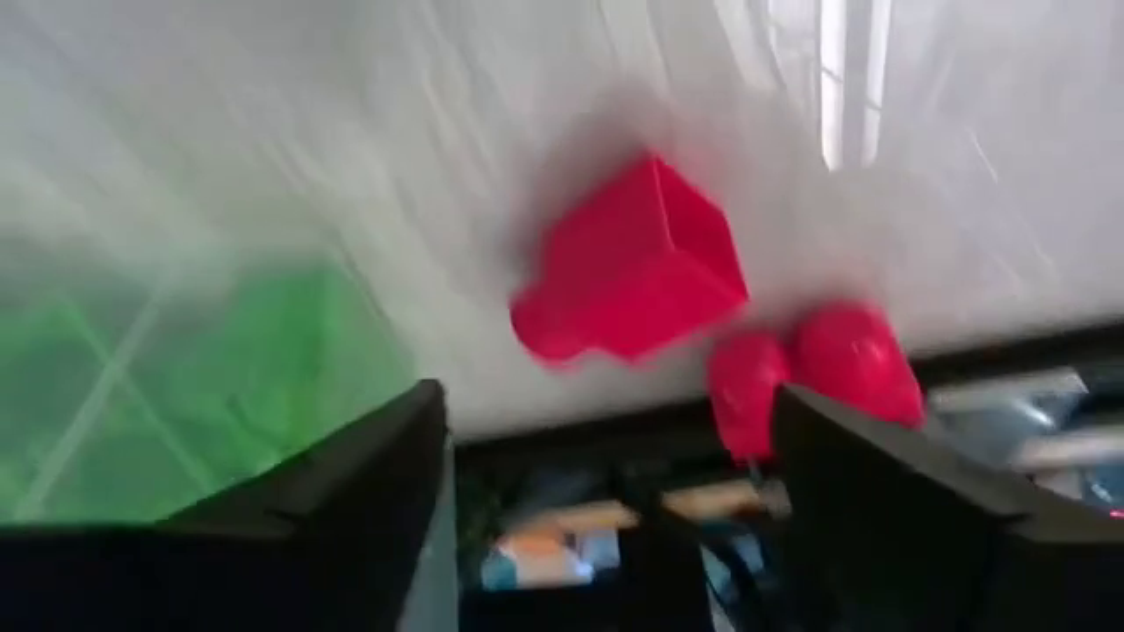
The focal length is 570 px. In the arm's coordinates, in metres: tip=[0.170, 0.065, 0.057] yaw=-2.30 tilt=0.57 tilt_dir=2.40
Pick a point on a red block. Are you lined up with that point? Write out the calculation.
Red block: at (641, 281)
Spot straight below the gripper: (607, 253)
Offset right in the picture ≈ 0.008 m
Offset up in the picture ≈ 0.000 m
Picture right, in the arm's axes = (cos(yaw), sin(yaw)) = (cos(-2.30), sin(-2.30)) = (-0.666, -0.746)
Picture up, in the arm's axes = (-sin(yaw), cos(yaw)) = (0.746, -0.666)
Move = offset right × picture right + offset up × picture up = 0.008 × (-0.666, -0.746) + 0.000 × (0.746, -0.666) = (-0.005, -0.006) m
Target = tip + move = (0.170, 0.065) + (-0.005, -0.006) = (0.165, 0.059) m
Length of the move = √((-0.005)² + (-0.006)²) = 0.008 m
Lined up (within 0.02 m)? 0.008 < 0.02, so yes
